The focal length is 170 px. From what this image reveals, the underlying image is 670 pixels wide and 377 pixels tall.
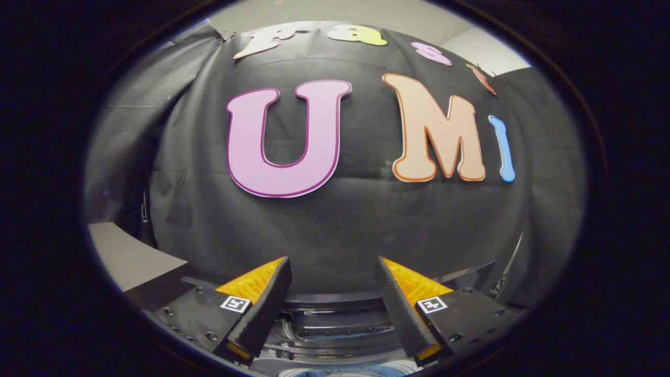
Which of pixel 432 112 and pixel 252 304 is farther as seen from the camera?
pixel 432 112

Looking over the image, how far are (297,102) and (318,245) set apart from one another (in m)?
0.373

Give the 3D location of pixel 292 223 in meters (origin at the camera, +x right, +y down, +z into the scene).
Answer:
(-0.095, 0.067, 0.346)

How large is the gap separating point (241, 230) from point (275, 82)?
0.434 metres

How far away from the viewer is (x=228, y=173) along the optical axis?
338 mm

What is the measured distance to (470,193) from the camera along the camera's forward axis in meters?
0.361

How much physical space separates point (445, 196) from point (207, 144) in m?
0.619

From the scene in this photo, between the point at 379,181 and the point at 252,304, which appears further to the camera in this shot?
the point at 379,181

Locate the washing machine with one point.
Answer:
(335, 327)

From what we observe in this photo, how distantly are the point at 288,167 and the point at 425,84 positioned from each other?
480 mm

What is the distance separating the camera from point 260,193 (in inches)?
13.40

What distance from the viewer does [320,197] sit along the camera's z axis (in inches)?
13.58

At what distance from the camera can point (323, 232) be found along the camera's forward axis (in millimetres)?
348

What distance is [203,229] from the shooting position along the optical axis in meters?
0.343

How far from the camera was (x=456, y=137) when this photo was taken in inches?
13.68

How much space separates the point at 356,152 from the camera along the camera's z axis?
34.4 centimetres

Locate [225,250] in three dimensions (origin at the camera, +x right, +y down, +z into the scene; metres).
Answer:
(-0.286, 0.161, 0.347)
